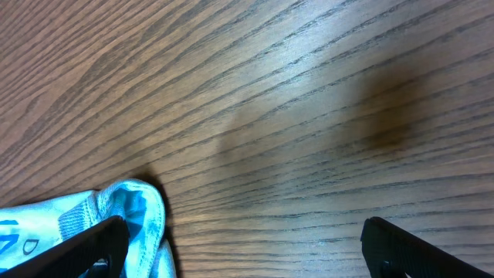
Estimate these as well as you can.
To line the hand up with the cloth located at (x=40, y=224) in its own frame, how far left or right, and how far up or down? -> Left 18.0 cm, then down 8.9 cm.
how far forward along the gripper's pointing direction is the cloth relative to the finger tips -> 9.4 cm.
